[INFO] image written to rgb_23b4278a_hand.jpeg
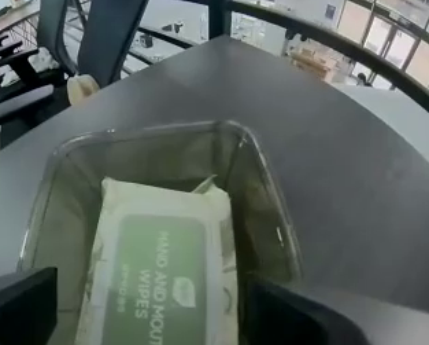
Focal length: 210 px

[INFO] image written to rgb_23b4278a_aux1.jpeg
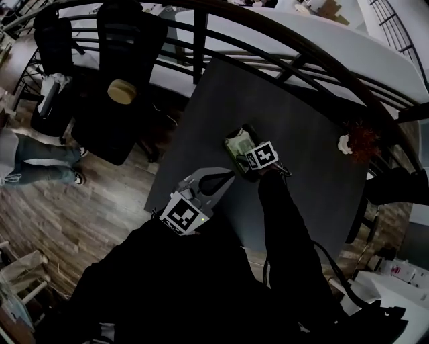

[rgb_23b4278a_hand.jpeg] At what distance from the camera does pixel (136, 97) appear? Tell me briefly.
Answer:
The depth is 0.295 m.
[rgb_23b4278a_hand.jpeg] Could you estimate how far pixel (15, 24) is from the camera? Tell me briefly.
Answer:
Approximately 0.887 m.
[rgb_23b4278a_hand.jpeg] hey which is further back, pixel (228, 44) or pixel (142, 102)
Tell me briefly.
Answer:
Pixel (228, 44).
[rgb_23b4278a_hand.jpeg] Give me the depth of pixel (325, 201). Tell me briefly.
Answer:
I'd say 0.227 m.
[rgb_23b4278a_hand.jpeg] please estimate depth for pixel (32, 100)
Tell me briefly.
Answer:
It's 0.372 m away.
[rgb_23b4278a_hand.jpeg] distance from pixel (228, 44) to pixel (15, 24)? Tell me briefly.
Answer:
Around 1.765 m.
